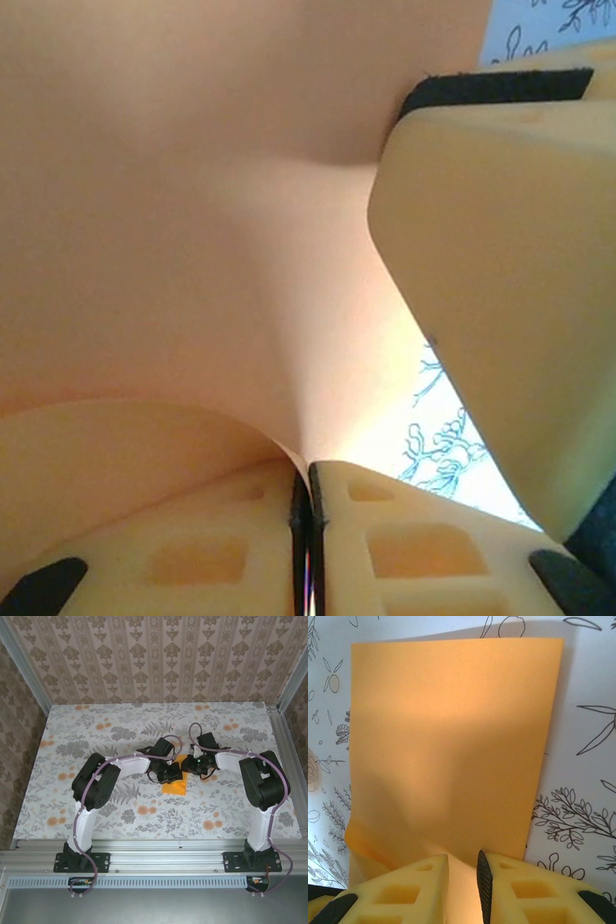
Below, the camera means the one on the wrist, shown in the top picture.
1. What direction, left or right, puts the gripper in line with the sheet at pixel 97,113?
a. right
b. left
b
